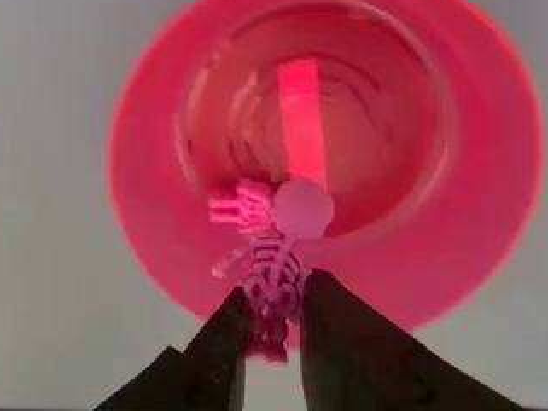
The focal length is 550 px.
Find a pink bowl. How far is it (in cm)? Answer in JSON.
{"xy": [468, 219], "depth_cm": 17.3}
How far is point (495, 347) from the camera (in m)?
0.23
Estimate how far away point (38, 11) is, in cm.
18.7
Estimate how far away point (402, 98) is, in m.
0.18
